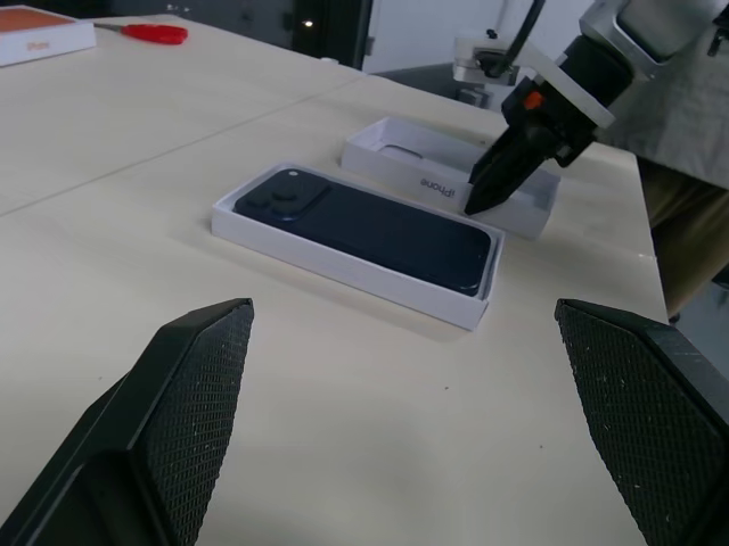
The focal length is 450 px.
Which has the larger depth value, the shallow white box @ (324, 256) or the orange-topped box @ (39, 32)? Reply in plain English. For the shallow white box @ (324, 256) versus the orange-topped box @ (39, 32), the deeper object is the orange-topped box.
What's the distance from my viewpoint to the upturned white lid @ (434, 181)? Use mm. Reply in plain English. The range from the camera to the upturned white lid @ (434, 181) is 371 mm.
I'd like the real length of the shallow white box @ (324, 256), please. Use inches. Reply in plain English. The longest measurement of the shallow white box @ (324, 256) is around 6.7 in.
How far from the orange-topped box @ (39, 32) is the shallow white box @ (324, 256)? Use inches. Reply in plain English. The orange-topped box @ (39, 32) lies at a distance from the shallow white box @ (324, 256) of about 18.0 in.
